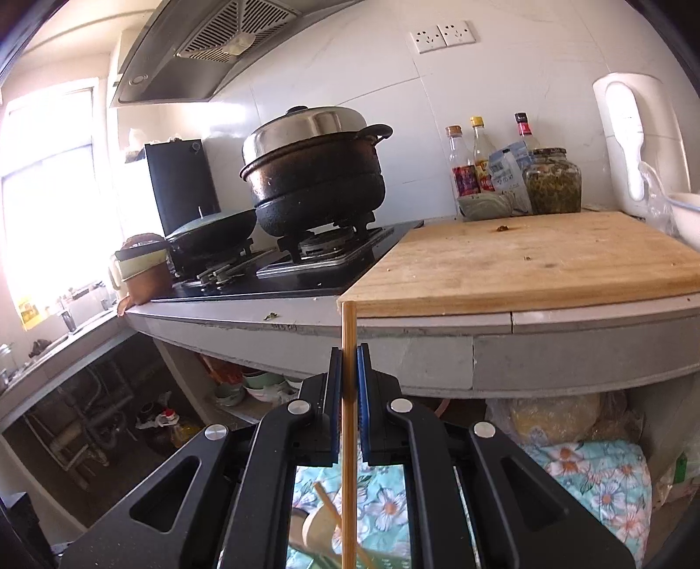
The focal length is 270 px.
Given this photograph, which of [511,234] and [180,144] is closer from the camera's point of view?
[511,234]

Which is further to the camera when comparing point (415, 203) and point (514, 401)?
point (415, 203)

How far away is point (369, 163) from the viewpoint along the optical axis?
447 millimetres

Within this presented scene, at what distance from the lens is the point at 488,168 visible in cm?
48.7

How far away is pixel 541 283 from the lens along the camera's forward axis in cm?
17.3

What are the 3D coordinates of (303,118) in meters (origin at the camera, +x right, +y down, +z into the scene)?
(-0.074, -0.288, 0.385)

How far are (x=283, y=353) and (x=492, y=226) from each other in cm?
36.6

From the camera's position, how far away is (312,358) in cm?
28.7

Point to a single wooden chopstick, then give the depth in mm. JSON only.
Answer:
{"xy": [349, 438], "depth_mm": 108}

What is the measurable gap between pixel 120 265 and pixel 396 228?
0.94m

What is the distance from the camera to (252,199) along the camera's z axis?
0.48 meters

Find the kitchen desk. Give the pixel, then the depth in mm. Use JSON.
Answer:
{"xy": [438, 355], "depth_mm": 212}

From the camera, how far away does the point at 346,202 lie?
1.449 ft

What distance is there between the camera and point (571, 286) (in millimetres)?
153

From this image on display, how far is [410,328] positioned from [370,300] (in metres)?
0.04

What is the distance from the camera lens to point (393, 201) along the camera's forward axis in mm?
740

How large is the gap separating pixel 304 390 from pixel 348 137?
1.383 feet

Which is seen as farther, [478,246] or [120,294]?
[120,294]

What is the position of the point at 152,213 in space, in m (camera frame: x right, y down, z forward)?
(-0.826, -0.321, 0.895)
